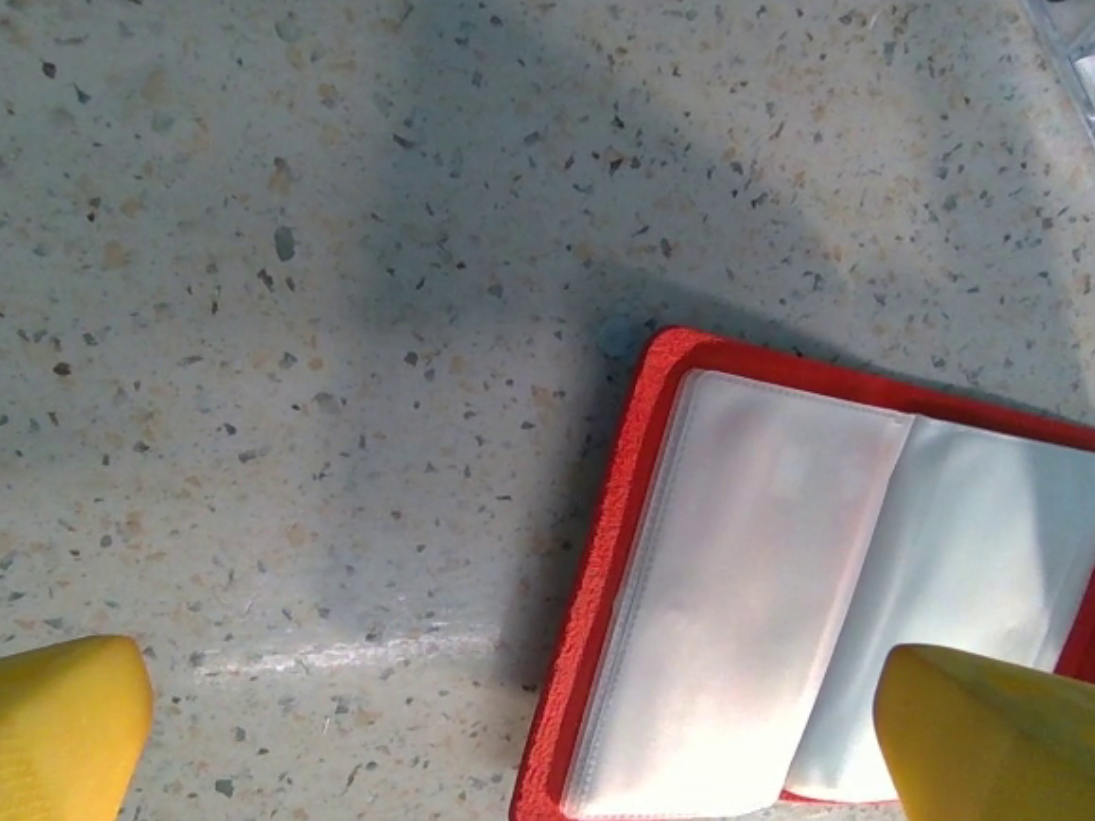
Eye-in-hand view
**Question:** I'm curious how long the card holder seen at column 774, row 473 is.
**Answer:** 9.7 centimetres

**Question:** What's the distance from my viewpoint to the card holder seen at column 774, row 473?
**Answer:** 15.0 centimetres

